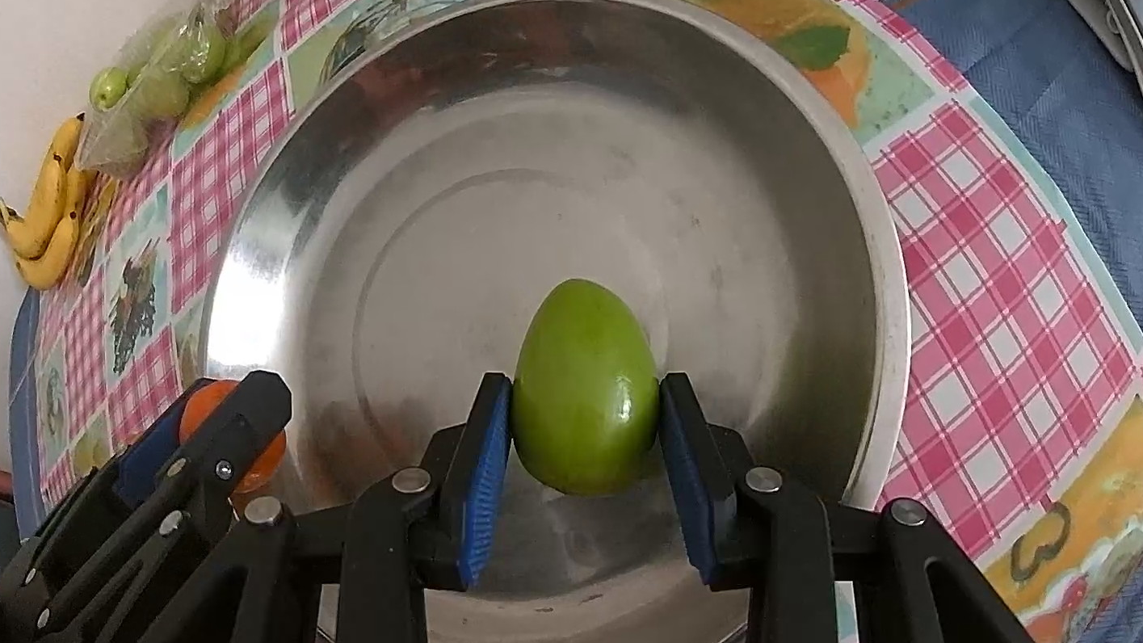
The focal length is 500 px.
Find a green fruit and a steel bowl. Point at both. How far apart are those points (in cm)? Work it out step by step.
Green fruit: pixel (584, 399), depth ≈ 10.5 cm
Steel bowl: pixel (526, 140), depth ≈ 17.5 cm
Offset across the image ≈ 7.6 cm
Depth offset = 17.5 - 10.5 = 7.0 cm
Total distance = √(offset across the image² + depth offset²) = √(7.6² + 7.0²) = 10.3 cm
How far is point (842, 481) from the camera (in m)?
0.089
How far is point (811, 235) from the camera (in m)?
0.121
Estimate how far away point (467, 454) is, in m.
0.085
